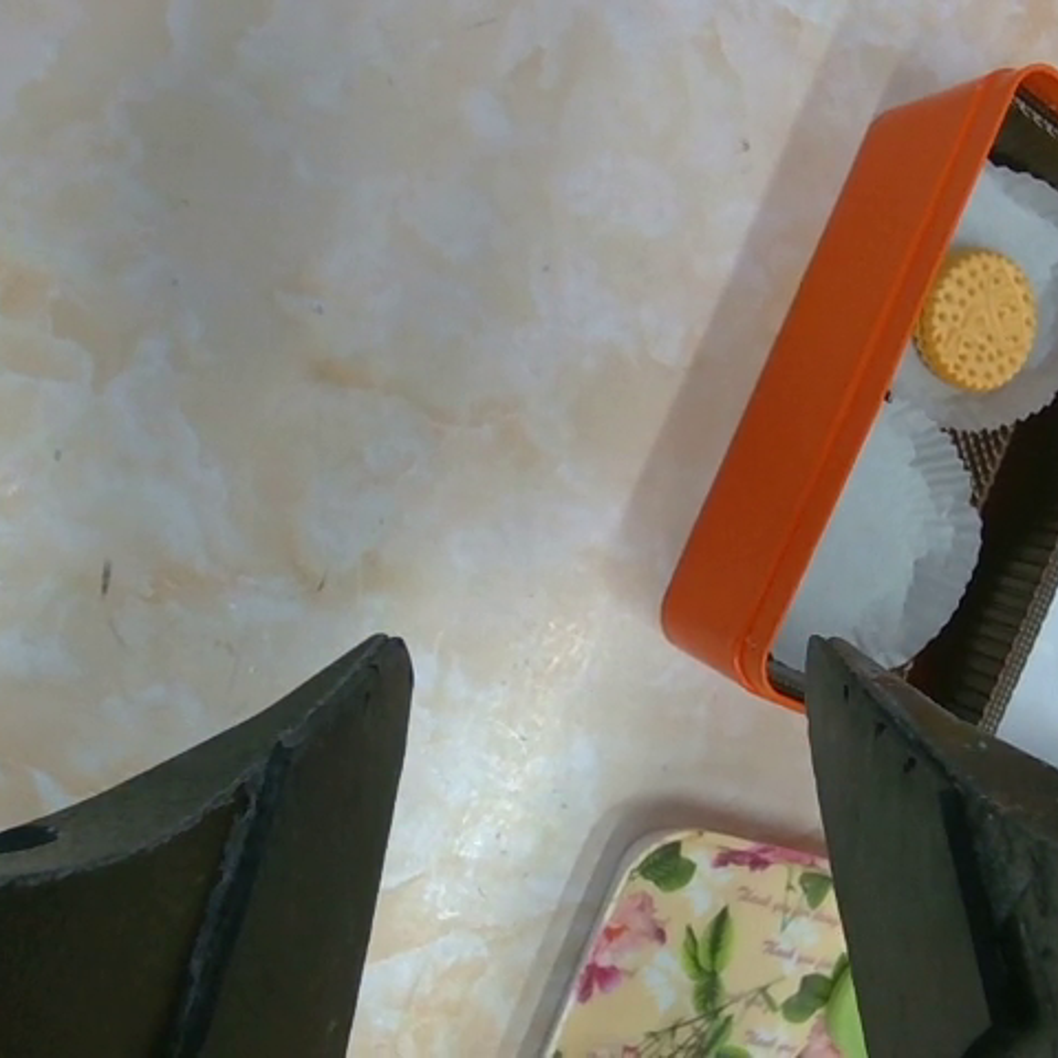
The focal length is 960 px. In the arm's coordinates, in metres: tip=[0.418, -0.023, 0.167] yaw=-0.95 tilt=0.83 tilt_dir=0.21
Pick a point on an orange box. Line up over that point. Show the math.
Orange box: pixel (1012, 120)
Going straight down, the gripper lands at: (408, 537)
Error right in the picture ≈ 0.176 m
Error up in the picture ≈ 0.125 m
Picture right, in the arm's axes = (cos(yaw), sin(yaw)) = (cos(-0.95), sin(-0.95)) = (0.582, -0.813)
Picture up, in the arm's axes = (-sin(yaw), cos(yaw)) = (0.813, 0.582)
Move = error right · picture right + error up · picture up = 0.176 · (0.582, -0.813) + 0.125 · (0.813, 0.582) = (0.204, -0.070) m
Goal = tip + move = (0.418, -0.023) + (0.204, -0.070) = (0.622, -0.093) m
Length of the move = √(0.204² + (-0.070)²) = 0.216 m
Lined up before the move (within 0.02 m)? 0.216 ≥ 0.02, so no
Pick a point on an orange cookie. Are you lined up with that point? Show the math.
Orange cookie: pixel (981, 298)
Going straight down, the gripper lands at: (408, 537)
Error right in the picture ≈ 0.195 m
Error up in the picture ≈ 0.075 m
Picture right, in the arm's axes = (cos(yaw), sin(yaw)) = (cos(-0.95), sin(-0.95)) = (0.582, -0.813)
Picture up, in the arm's axes = (-sin(yaw), cos(yaw)) = (0.813, 0.582)
Move = error right · picture right + error up · picture up = 0.195 · (0.582, -0.813) + 0.075 · (0.813, 0.582) = (0.174, -0.115) m
Goal = tip + move = (0.418, -0.023) + (0.174, -0.115) = (0.592, -0.138) m
Length of the move = √(0.174² + (-0.115)²) = 0.209 m
Lined up (within 0.02 m)? 0.209 ≥ 0.02, so no
